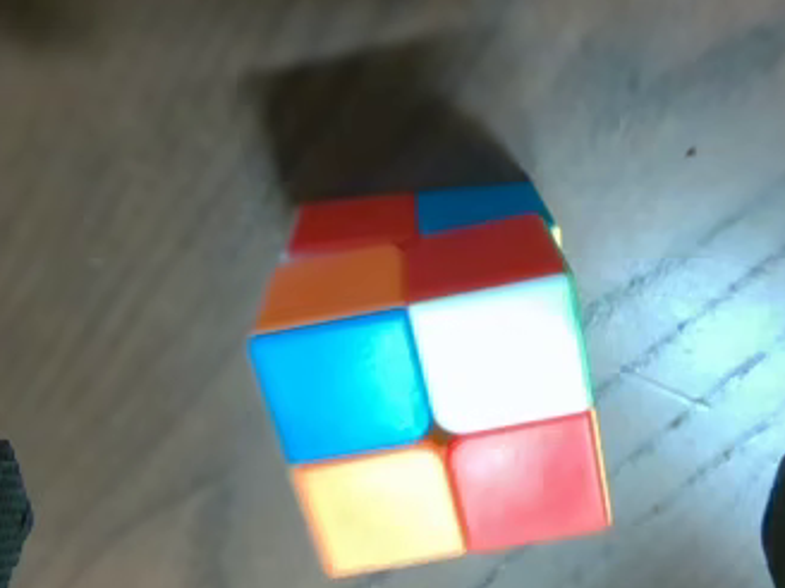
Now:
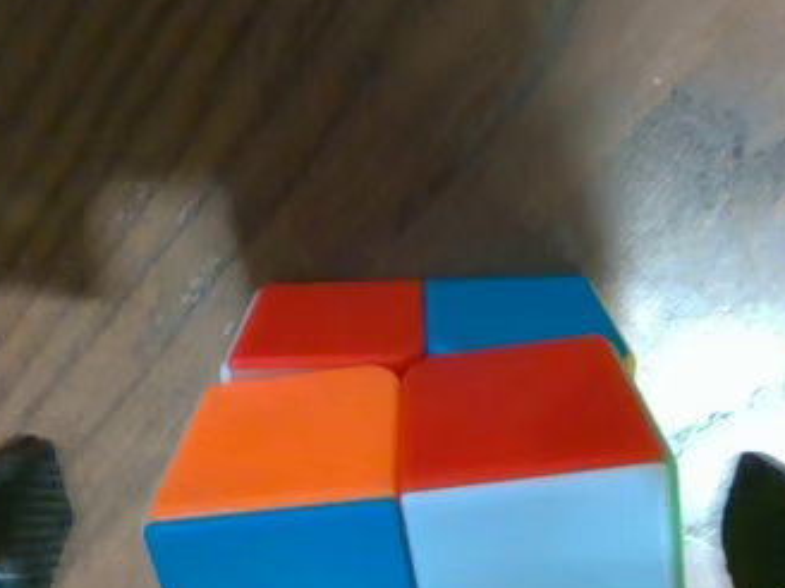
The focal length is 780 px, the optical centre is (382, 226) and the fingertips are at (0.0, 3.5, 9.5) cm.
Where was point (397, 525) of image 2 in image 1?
[406, 325]
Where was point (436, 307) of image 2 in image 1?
[424, 208]
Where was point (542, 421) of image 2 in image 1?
[493, 259]
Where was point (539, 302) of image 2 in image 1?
[493, 200]
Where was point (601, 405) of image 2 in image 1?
[531, 246]
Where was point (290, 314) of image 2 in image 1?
[326, 218]
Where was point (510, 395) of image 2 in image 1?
[474, 253]
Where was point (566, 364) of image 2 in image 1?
[509, 229]
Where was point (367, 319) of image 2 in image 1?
[377, 218]
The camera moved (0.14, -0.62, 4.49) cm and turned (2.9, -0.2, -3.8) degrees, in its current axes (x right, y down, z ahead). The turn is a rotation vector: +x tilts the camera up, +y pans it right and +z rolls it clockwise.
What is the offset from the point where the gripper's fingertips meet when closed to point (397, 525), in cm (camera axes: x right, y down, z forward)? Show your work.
Same point in image 1: (406, 325)
Lens distortion: small
Without the rotation = (406, 325) rotated by (-2.9, 0.2, 3.8) degrees = (401, 367)
Parallax in y = 367 - 525 = -158 px
Pixels from centre = 367 - 226 = 141 px
Depth = (focal length · move down - pixels from centre · move ahead) / parallax = (780 · (-0.62) - 141 · 4.49) / (-158) = (-483.6 - 633.09) / (-158) = -1116.69 / (-158) = 7.1 cm
Right of the camera = (x - centre x) · depth / focal length = (397 - 382) · 7.1 / 780 = 0.1 cm
Down from the camera = (y - centre y) · depth / focal length = (525 - 226) · 7.1 / 780 = 2.7 cm
Offset = (right, down, depth) - fingertips = (0.1, 2.7, 7.1) - (0.0, 3.5, 9.5) = (0.1, -0.8, -2.4) cm
Would closing now pinch that exact spot? maybe
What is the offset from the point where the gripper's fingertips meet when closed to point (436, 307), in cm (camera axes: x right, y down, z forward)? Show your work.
Same point in image 1: (424, 208)
Lens distortion: small
Without the rotation = (424, 208) rotated by (-2.9, 0.2, 3.8) degrees = (427, 250)
Parallax in y = 250 - 307 = -57 px
Pixels from centre = 250 - 226 = 24 px
Depth = (focal length · move down - pixels from centre · move ahead) / parallax = (780 · (-0.62) - 24 · 4.49) / (-57) = (-483.6 - 107.76) / (-57) = -591.36 / (-57) = 10.4 cm
Right of the camera = (x - centre x) · depth / focal length = (436 - 382) · 10.4 / 780 = 0.7 cm
Down from the camera = (y - centre y) · depth / focal length = (307 - 226) · 10.4 / 780 = 1.1 cm
Offset = (right, down, depth) - fingertips = (0.7, 1.1, 10.4) - (0.0, 3.5, 9.5) = (0.7, -2.4, 0.9) cm
Would closing now pinch that exact spot? no
